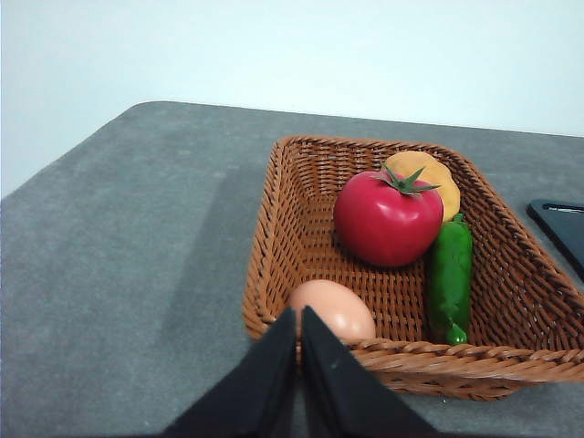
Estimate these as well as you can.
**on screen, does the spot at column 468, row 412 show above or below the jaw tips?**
below

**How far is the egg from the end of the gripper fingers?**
approx. 4.6 inches

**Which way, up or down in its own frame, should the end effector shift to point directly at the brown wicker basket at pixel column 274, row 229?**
down

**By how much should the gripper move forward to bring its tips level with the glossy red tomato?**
approx. 6.8 inches

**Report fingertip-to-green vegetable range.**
approx. 8.0 inches

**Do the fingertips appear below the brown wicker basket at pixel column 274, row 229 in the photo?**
yes

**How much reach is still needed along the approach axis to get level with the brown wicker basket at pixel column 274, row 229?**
approx. 6.2 inches

